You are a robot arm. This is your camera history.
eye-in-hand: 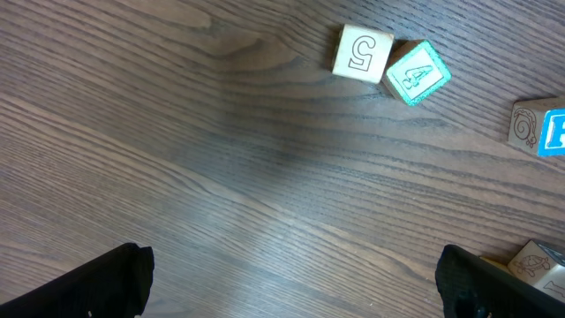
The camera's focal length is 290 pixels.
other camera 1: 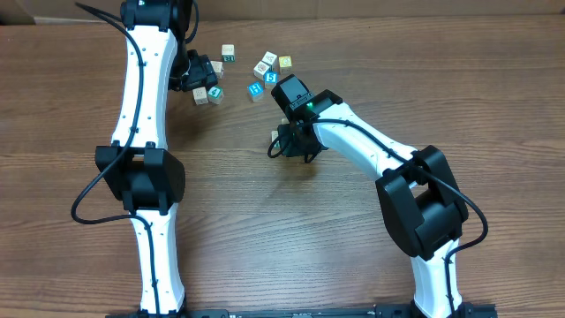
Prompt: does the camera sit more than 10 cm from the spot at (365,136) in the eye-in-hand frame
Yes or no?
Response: yes

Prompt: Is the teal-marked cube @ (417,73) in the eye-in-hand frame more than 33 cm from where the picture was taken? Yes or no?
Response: no

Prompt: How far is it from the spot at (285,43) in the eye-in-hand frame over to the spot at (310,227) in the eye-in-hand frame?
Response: 15.5 cm

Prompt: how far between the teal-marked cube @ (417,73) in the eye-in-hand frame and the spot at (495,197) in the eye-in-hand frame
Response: 13.3 cm

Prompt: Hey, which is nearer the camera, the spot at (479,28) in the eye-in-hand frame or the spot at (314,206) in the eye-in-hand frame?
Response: the spot at (479,28) in the eye-in-hand frame

